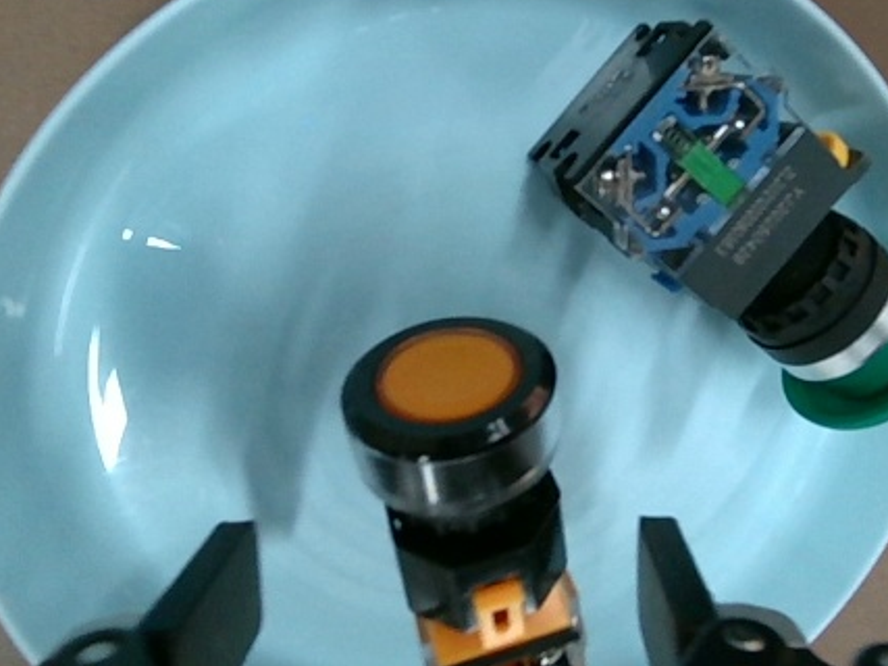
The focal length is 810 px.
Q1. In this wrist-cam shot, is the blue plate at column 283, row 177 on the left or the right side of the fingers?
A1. left

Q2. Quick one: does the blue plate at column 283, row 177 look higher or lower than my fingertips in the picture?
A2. higher

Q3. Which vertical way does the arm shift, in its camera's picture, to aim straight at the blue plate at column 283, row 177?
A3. up

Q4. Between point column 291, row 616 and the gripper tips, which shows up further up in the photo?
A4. the gripper tips

